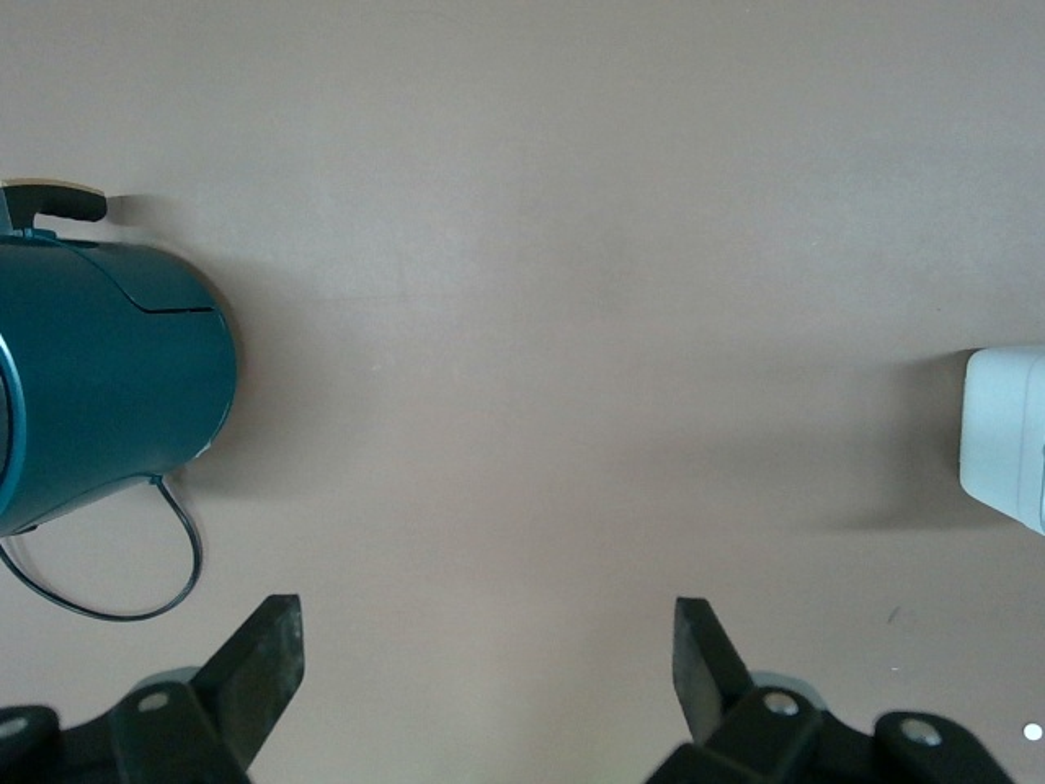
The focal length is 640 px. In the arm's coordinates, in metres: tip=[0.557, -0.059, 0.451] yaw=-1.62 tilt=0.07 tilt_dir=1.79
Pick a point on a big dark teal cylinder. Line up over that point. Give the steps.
Big dark teal cylinder: at (118, 351)
Where the gripper would land: (549, 412)
Error right in the image ~ -0.322 m
Error up in the image ~ 0.069 m
Image right, in the arm's axes = (cos(yaw), sin(yaw)) = (cos(-1.62), sin(-1.62)) = (-0.049, -0.999)
Image up, in the arm's axes = (-sin(yaw), cos(yaw)) = (0.999, -0.049)
Move = error right * image right + error up * image up = -0.322 * (-0.049, -0.999) + 0.069 * (0.999, -0.049) = (0.085, 0.318) m
New position = tip + move = (0.557, -0.059) + (0.085, 0.318) = (0.642, 0.259) m
Distance to move = sqrt(0.085**2 + 0.318**2) = 0.329 m
Lined up to begin with (within 0.02 m)? 0.329 >= 0.02, so no
